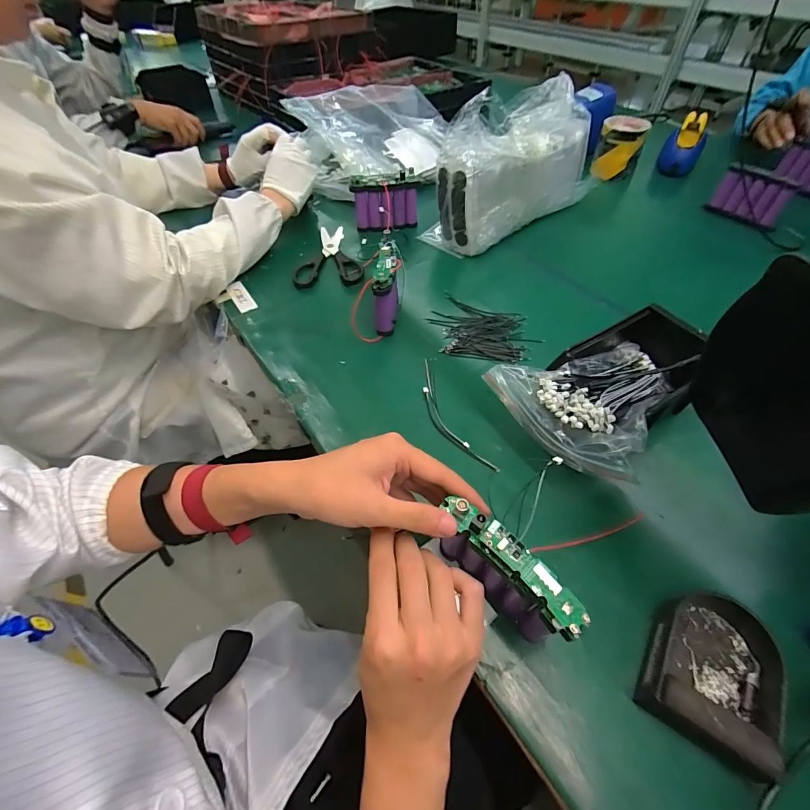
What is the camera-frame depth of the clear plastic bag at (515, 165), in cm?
66.0
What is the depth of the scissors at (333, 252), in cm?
65.8
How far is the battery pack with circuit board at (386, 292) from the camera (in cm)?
52.3
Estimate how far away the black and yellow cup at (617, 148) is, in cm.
80.8
